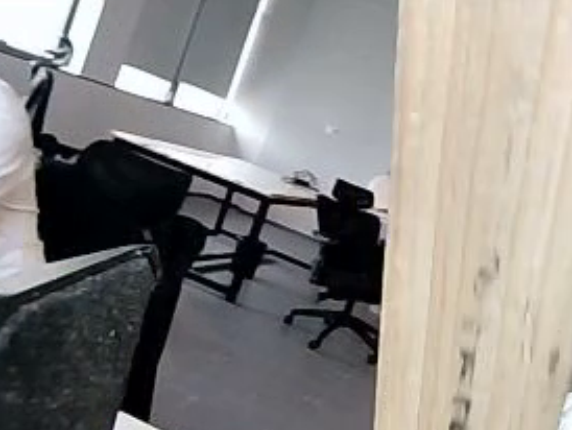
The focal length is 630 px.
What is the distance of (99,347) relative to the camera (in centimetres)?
8.3

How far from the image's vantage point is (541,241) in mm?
89

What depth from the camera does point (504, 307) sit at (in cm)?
9.5

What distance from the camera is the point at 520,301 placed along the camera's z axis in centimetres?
9.3

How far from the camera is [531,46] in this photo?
0.077 meters

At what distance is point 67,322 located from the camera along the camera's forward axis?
7.4 cm

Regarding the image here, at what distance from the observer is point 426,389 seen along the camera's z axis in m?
0.104

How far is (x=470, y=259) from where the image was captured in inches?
3.66
